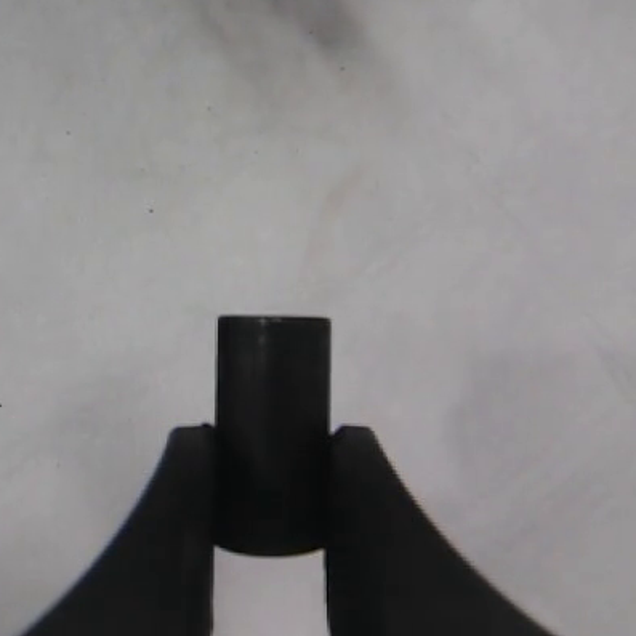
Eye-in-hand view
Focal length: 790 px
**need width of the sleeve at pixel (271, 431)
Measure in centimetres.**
1.7 centimetres

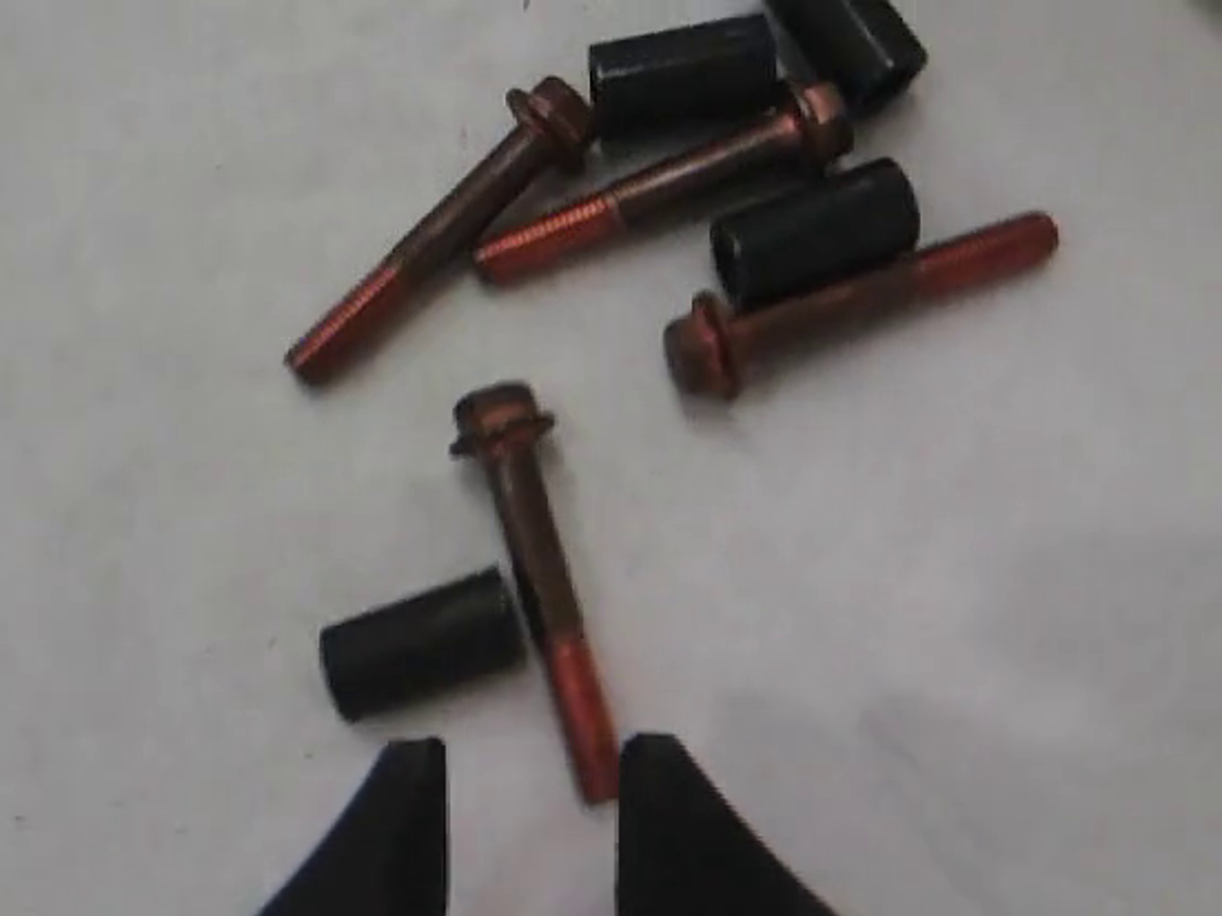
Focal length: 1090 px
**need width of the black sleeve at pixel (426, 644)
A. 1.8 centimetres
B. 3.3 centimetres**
A

